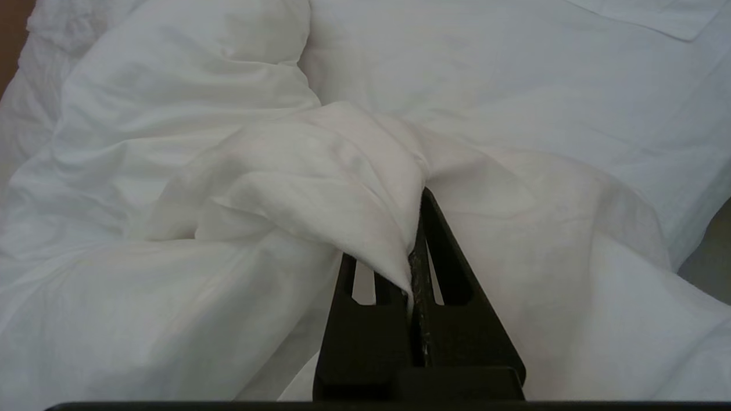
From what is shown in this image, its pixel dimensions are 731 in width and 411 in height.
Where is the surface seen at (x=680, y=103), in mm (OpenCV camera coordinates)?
(272, -88, 320)

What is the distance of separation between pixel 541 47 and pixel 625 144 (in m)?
0.129

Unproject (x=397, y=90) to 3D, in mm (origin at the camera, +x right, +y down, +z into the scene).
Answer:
(35, -127, 418)

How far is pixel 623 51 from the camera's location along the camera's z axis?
1.152 ft

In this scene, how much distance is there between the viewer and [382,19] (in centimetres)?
44.8

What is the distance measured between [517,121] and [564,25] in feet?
0.349

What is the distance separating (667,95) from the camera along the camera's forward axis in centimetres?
32.7

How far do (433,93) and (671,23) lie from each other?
21.6cm

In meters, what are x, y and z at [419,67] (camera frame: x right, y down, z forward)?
(0.060, -0.153, 0.419)

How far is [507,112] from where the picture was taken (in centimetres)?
38.8

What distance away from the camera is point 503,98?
1.285 feet

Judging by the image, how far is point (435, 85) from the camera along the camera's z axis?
0.412 m

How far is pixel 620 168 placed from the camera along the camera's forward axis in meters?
0.336

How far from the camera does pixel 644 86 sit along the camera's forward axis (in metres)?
0.338

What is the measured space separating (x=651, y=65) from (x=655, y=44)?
0.74 inches

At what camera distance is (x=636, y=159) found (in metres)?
0.331

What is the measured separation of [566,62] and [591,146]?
0.091 meters
